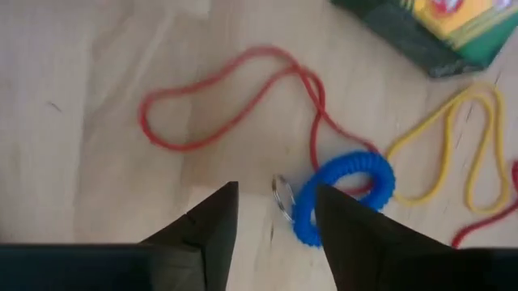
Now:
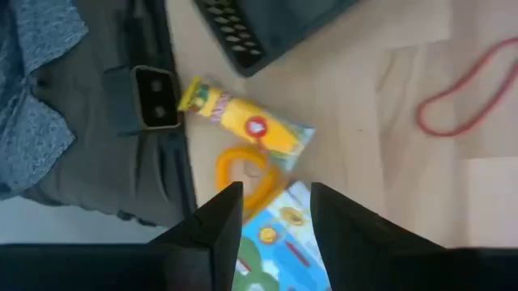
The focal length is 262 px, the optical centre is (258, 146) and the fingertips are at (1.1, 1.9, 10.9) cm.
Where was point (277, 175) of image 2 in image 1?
out of view
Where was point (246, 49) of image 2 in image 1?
out of view
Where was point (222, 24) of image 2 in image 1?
out of view
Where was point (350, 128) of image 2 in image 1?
[40, 99]
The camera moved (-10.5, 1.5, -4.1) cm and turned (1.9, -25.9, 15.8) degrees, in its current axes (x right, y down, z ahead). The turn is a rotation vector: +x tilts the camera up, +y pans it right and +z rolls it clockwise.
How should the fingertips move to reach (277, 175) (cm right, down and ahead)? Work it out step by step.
Match in image 1: out of view, so can't triangulate
Estimated depth ~ 19.7 cm
Right of the camera = (x - centre x) * depth / focal length = (277 - 258) * 19.7 / 262 = 1.4 cm
Down from the camera = (y - centre y) * depth / focal length = (175 - 146) * 19.7 / 262 = 2.2 cm
Offset = (right, down, depth) - fingertips = (1.4, 2.2, 19.7) - (1.1, 1.9, 10.9) = (0.3, 0.3, 8.8) cm
If I closed now, would that point be between the fingertips? no
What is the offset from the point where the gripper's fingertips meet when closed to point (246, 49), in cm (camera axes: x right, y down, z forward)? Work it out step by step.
Match in image 1: out of view, so can't triangulate
Estimated depth ~ 16.7 cm
Right of the camera = (x - centre x) * depth / focal length = (246 - 258) * 16.7 / 262 = -0.8 cm
Down from the camera = (y - centre y) * depth / focal length = (49 - 146) * 16.7 / 262 = -6.2 cm
Offset = (right, down, depth) - fingertips = (-0.8, -6.2, 16.7) - (1.1, 1.9, 10.9) = (-1.9, -8.1, 5.8) cm
If I closed now, would that point be between the fingertips? no
